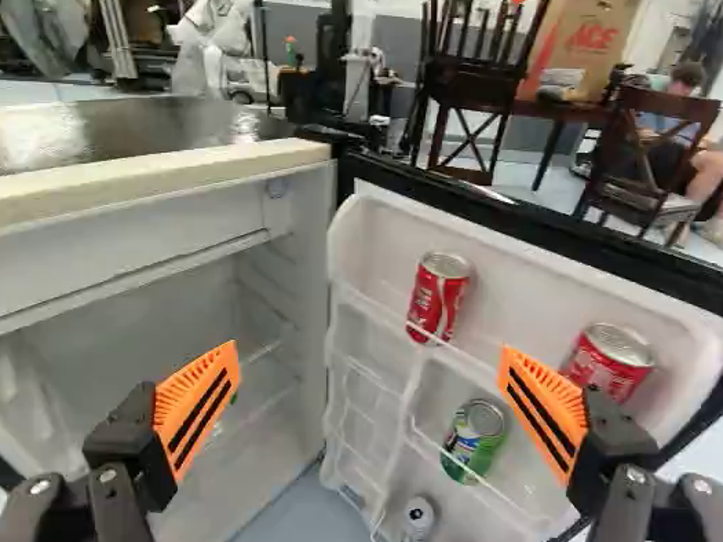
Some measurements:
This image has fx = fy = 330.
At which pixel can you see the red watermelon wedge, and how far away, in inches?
There isn't a red watermelon wedge in this view.
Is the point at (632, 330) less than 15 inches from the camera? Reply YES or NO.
YES.
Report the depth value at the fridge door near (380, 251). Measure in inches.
17.8 inches.
